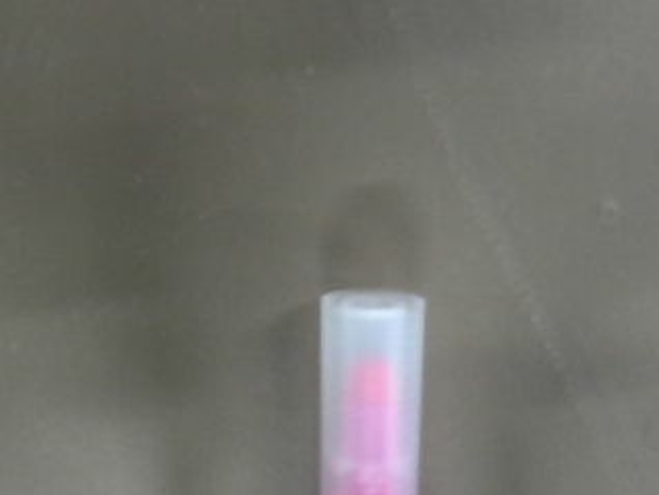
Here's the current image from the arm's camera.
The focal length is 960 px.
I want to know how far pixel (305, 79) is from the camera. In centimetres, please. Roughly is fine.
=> 15 centimetres
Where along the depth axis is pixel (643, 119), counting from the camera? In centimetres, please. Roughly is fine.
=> 15 centimetres
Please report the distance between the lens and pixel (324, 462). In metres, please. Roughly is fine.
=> 0.15 metres
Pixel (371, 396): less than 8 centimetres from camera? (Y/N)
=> N
